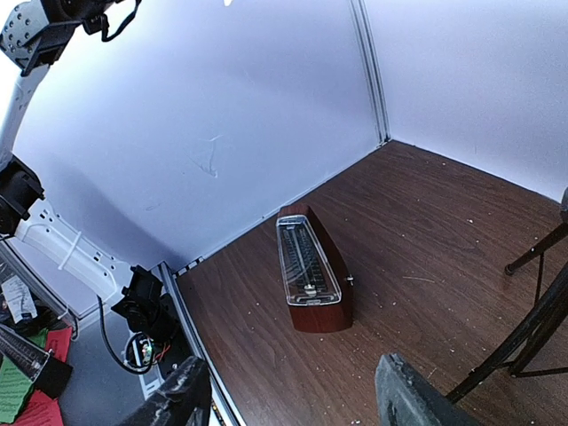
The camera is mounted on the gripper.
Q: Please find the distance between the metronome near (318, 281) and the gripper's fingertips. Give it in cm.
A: ~30.9 centimeters
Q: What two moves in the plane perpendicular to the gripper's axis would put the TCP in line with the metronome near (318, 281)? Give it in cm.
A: 3.8 centimeters right, then 15.7 centimeters down
